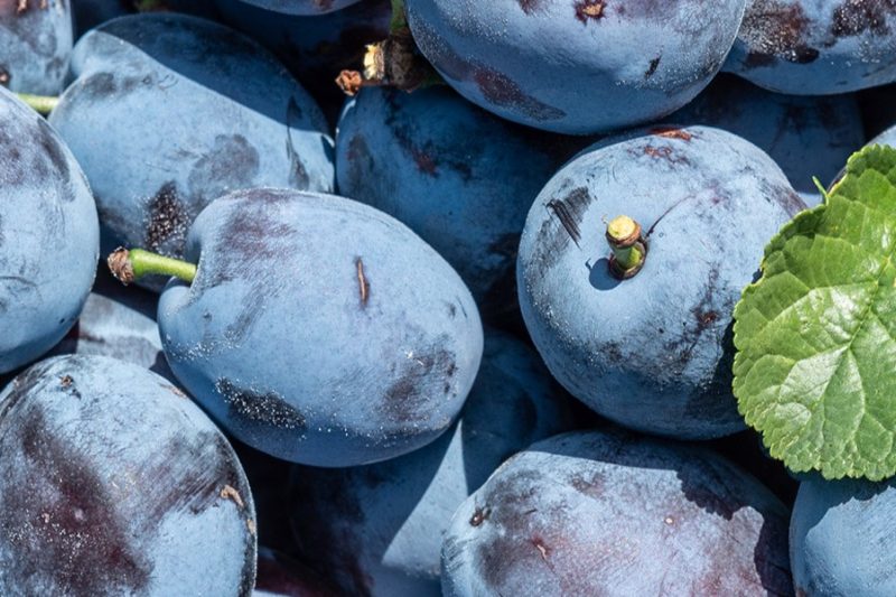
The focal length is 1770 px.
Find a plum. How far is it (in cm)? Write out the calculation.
Pixel: (318, 326)
Edges: (117, 252), (466, 390)
Size in pixels = √((466 - 117)² + (390 - 252)²) = 375 px
Actual size ≈ 5.2 cm
Distance = focal length × actual size / size in pixels = 1770 × 5.2 / 375 = 24.5 cm
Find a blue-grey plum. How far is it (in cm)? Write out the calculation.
Pixel: (617, 524)
Edges: (449, 528), (785, 521)
Size in pixels = √((785 - 449)² + (528 - 521)²) = 336 px
Actual size ≈ 4.7 cm
Distance = focal length × actual size / size in pixels = 1770 × 4.7 / 336 = 24.8 cm
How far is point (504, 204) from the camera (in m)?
0.263
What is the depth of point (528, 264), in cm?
24.5
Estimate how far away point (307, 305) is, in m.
0.242
